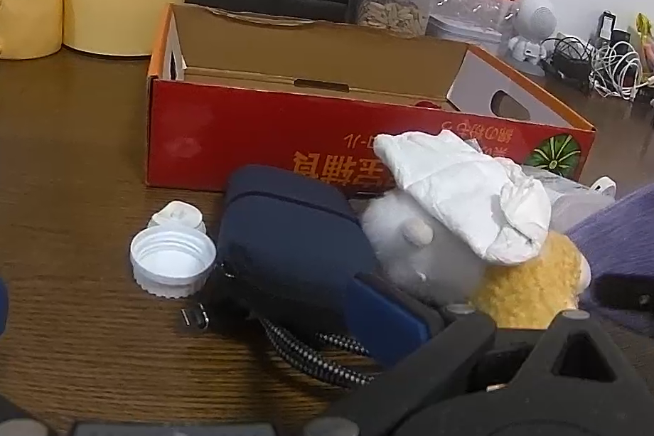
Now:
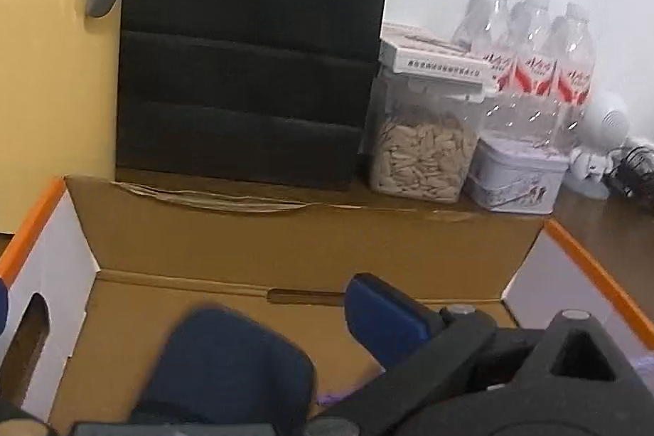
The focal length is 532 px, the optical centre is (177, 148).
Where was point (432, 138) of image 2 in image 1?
[396, 11]
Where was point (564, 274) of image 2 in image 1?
[482, 73]
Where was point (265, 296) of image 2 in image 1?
[293, 84]
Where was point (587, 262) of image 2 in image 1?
[494, 61]
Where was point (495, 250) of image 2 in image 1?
[436, 63]
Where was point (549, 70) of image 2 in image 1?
out of view
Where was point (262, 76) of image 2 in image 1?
out of view
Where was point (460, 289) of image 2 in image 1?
[417, 90]
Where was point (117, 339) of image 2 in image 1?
hidden
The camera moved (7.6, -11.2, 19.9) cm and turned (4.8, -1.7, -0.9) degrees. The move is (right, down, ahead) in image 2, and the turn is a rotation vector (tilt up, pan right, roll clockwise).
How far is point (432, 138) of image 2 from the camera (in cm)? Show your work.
In image 1: (396, 11)
Lens distortion: too large to triangulate
Depth by eye: about 45.4 cm
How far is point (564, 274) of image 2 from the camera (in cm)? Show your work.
In image 1: (482, 73)
Lens distortion: too large to triangulate
Depth by eye: about 26.3 cm
